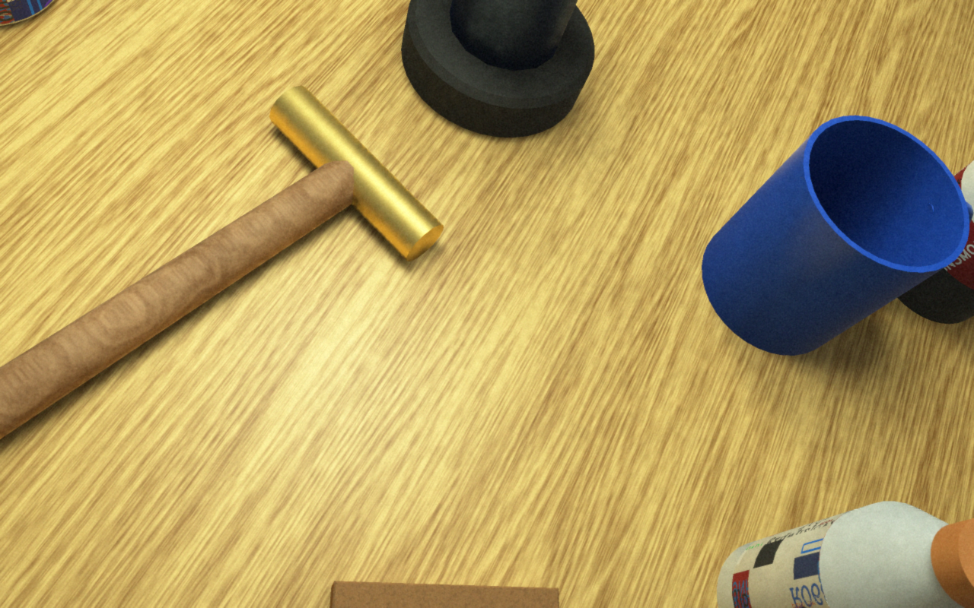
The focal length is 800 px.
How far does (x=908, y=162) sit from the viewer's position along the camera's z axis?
41.8 centimetres

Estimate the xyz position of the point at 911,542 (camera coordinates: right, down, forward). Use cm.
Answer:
(15.5, 8.7, 29.1)

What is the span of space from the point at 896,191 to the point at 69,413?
0.429 meters

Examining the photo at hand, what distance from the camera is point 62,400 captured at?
0.357 metres

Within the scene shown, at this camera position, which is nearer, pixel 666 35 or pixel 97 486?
pixel 97 486

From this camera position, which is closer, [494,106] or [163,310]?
[163,310]

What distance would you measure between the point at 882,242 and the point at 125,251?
40.5 cm

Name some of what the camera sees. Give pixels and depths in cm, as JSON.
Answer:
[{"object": "mug", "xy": [808, 262], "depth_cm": 39.0}]

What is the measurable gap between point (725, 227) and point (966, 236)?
12.0 cm

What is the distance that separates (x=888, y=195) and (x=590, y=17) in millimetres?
228

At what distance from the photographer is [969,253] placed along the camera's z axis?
44.8 cm

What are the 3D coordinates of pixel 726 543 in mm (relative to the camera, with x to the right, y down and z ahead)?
(121, 121, 402)

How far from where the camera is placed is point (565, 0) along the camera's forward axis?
0.419m

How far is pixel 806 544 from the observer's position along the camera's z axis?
0.332 m

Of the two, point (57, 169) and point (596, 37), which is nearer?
point (57, 169)

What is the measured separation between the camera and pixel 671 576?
0.388 metres

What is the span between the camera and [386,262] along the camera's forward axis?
42.6 centimetres

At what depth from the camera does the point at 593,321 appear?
0.440m
